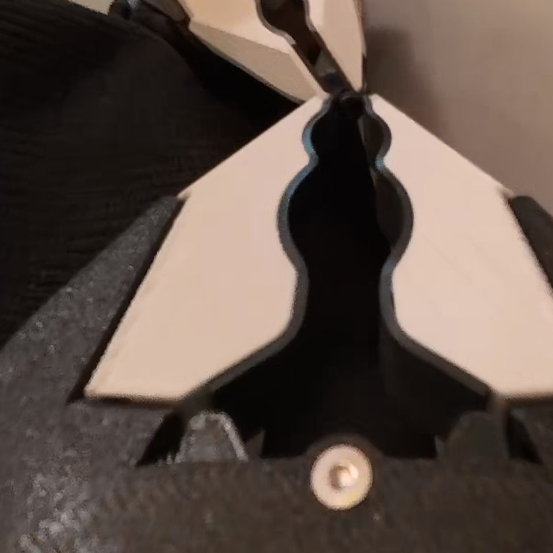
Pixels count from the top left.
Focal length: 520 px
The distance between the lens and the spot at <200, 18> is 17.0cm.
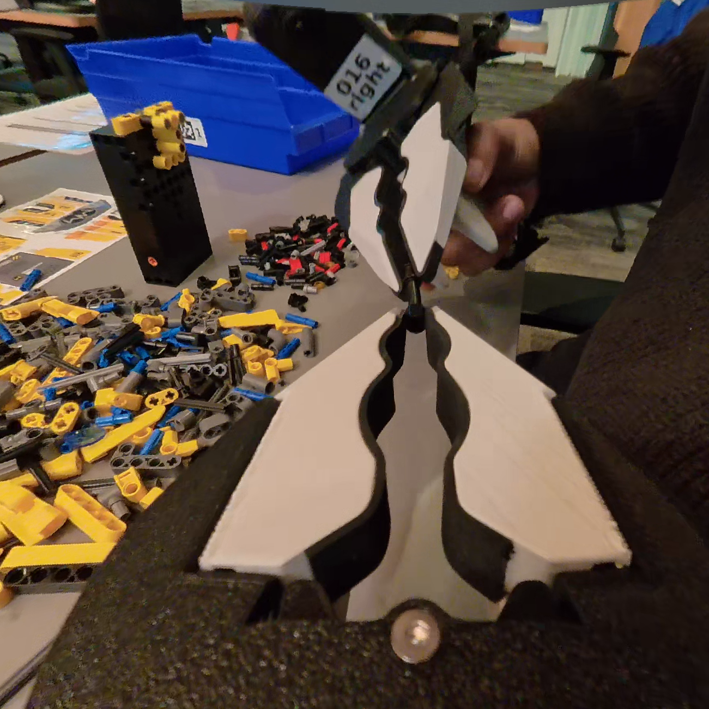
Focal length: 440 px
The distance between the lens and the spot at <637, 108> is 27.4cm.
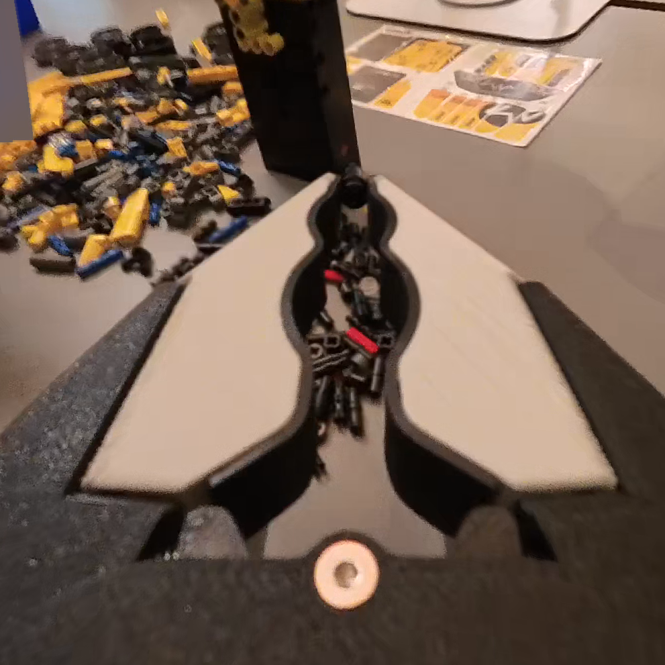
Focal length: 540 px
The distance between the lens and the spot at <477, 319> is 8.8cm.
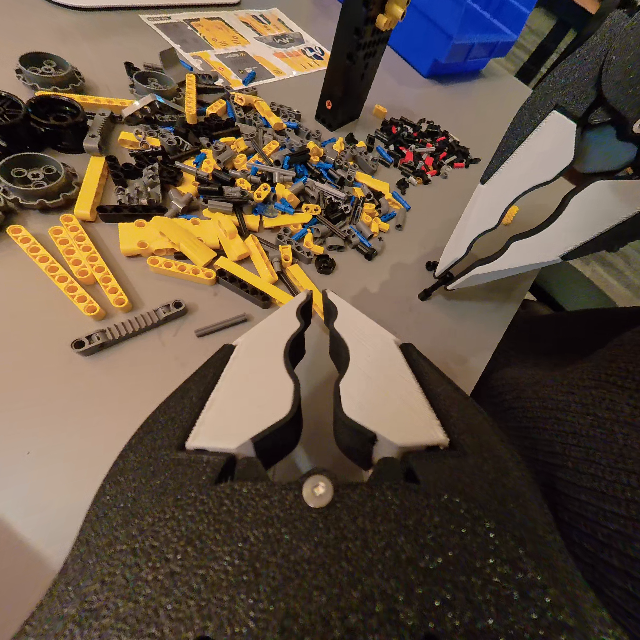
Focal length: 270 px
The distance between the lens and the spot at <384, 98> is 34.6cm.
